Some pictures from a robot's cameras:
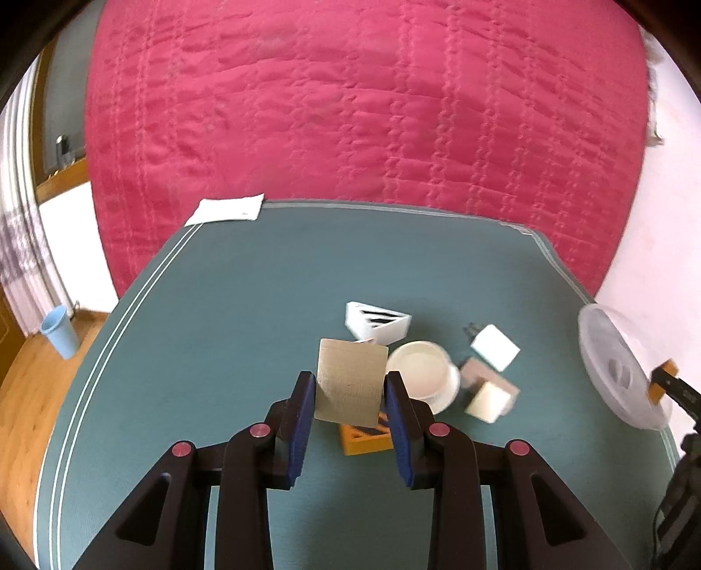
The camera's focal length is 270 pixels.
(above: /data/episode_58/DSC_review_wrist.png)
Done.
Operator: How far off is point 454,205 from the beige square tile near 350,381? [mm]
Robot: Estimated: 566 mm.
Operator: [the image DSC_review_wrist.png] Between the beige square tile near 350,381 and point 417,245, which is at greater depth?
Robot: Point 417,245 sits farther back.
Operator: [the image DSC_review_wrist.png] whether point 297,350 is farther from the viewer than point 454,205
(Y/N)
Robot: N.
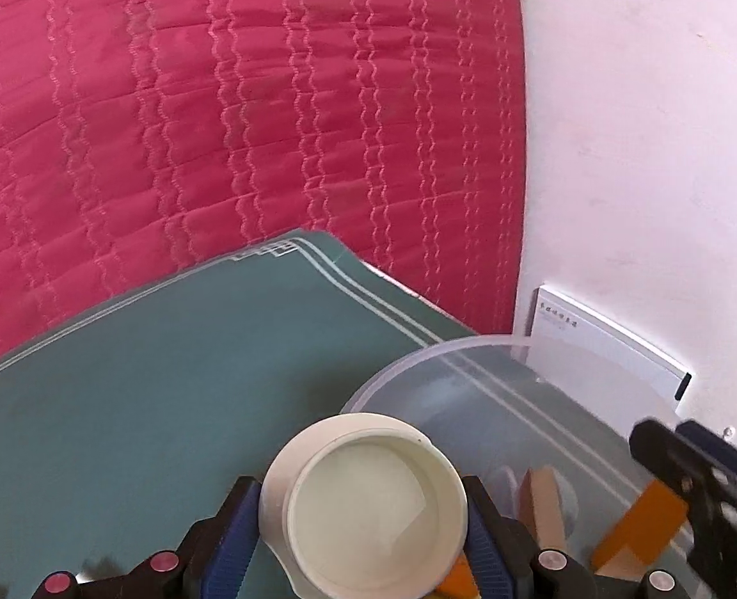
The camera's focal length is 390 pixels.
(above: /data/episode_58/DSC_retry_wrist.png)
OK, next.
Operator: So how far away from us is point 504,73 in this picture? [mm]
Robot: Around 636 mm.
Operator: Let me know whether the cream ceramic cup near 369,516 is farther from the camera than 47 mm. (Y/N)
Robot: Y.
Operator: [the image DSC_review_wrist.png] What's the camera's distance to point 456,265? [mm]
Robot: Estimated at 378 mm.
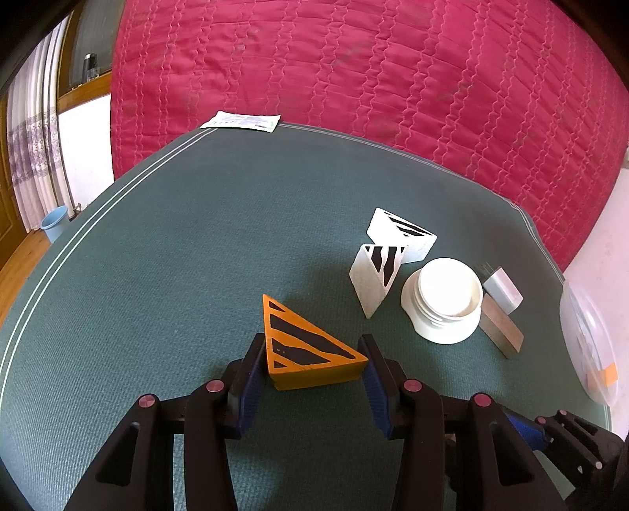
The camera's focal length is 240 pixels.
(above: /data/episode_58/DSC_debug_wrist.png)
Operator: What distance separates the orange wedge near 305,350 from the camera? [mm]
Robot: Estimated at 100 mm.
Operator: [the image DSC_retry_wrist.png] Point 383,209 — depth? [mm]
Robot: Point 383,209 sits about 614 mm away.
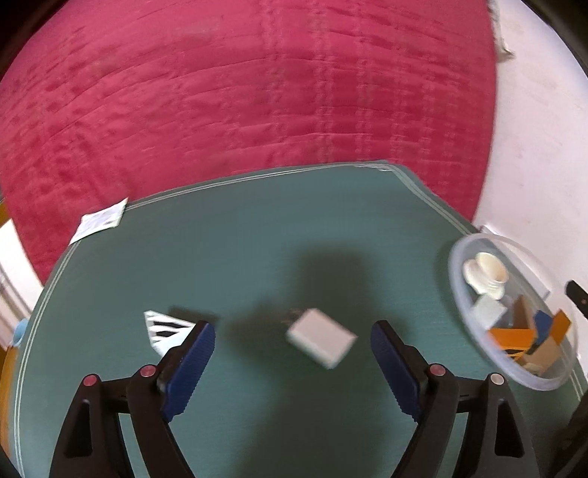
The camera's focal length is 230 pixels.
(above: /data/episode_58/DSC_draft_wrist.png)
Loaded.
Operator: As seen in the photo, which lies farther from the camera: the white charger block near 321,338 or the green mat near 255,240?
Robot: the green mat
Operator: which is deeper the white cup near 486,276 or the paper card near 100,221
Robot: The paper card is the more distant one.
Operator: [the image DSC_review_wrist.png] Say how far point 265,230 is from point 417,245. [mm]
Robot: Best guess: 250 mm.
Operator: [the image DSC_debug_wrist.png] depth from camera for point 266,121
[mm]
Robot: 411 mm, roughly.
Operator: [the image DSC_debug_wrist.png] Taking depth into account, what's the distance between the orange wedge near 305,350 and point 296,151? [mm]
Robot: About 323 mm, straight-line.
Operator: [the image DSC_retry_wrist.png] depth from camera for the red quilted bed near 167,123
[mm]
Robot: The red quilted bed near 167,123 sits about 404 mm away.
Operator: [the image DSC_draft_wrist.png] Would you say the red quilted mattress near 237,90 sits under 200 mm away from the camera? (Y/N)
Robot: N.
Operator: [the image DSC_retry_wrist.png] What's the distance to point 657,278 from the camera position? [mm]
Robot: It's roughly 598 mm from the lens.
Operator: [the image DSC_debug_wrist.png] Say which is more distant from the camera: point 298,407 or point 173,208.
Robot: Point 173,208 is the more distant one.
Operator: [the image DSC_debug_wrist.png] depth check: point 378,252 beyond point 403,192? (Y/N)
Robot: N.
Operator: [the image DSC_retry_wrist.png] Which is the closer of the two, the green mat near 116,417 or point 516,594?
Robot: Point 516,594 sits closer.
